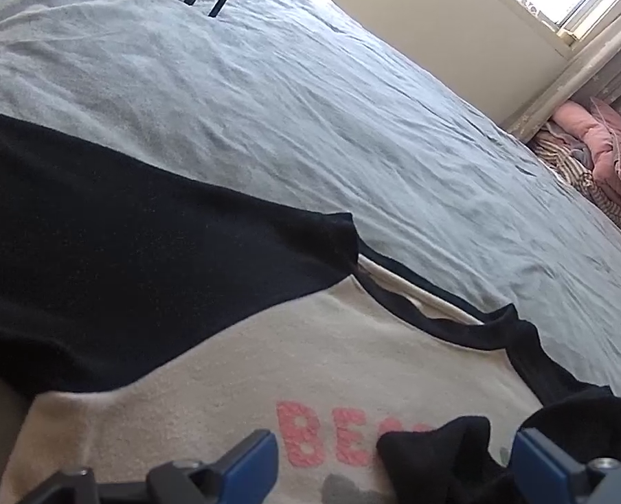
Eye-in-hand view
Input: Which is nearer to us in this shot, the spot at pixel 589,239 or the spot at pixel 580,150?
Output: The spot at pixel 589,239.
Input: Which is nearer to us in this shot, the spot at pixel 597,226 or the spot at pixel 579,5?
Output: The spot at pixel 597,226.
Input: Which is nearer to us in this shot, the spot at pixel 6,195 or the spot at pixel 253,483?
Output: The spot at pixel 253,483.
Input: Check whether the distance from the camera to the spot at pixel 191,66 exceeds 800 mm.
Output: No.
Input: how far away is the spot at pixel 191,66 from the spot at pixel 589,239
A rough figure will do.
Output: 927 mm.
